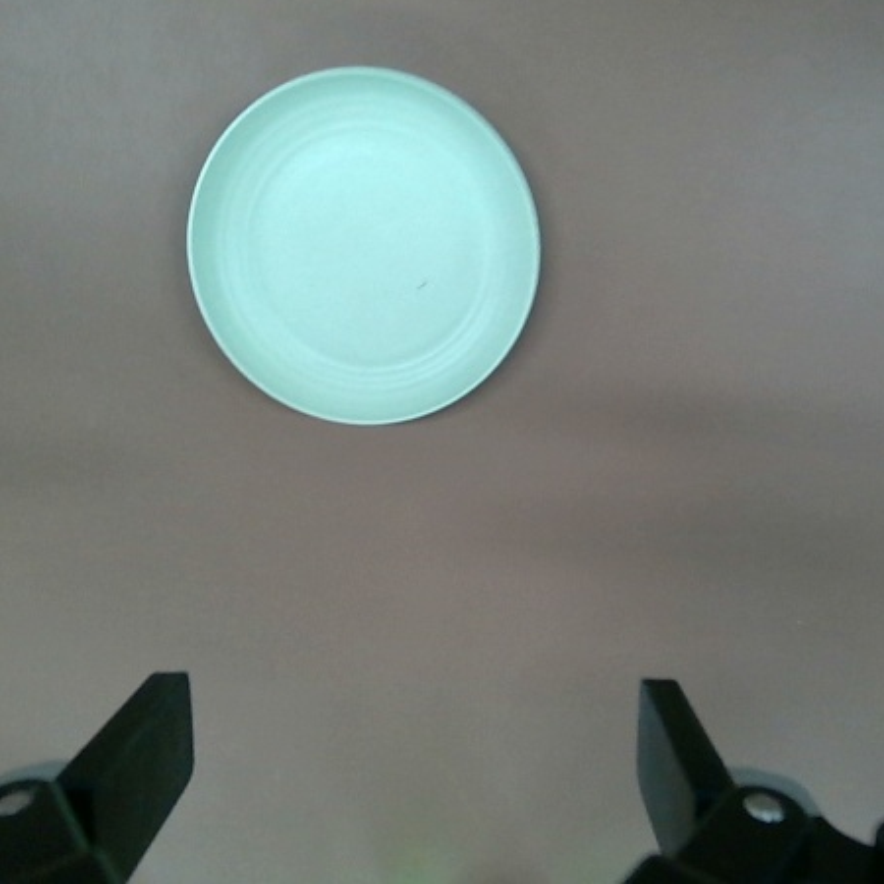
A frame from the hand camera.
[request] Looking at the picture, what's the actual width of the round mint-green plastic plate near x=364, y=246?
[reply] Just about 8.9 in.
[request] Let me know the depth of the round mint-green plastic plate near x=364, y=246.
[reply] It's about 20.0 in away.
